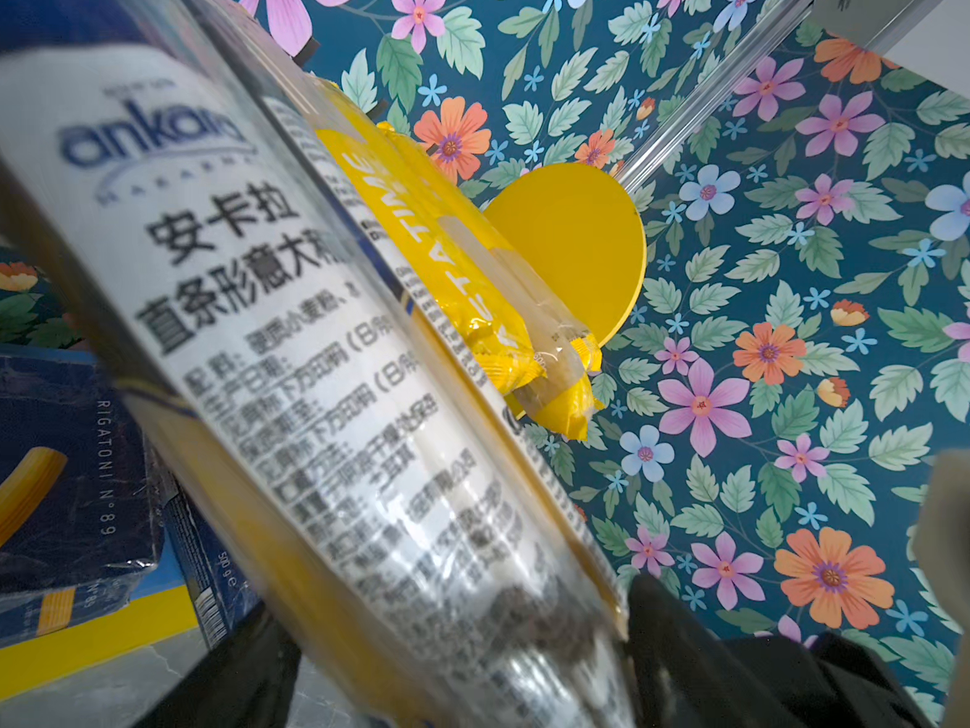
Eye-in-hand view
How far away is the Barilla spaghetti box @ (31,528) from the hand's fingertips? Round it. Write numbers in words.
twenty-six centimetres
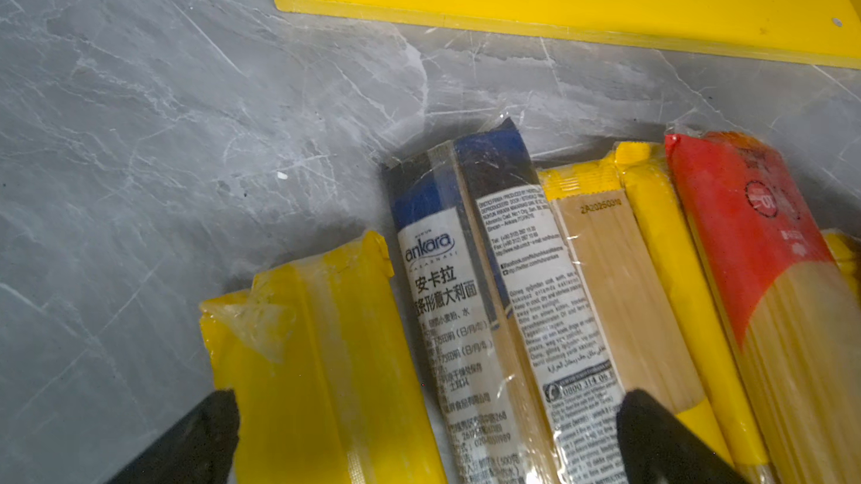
How far away is the yellow bag @ (339,467) from the hand's fingertips? Round it. Write numbers in words.
nine centimetres
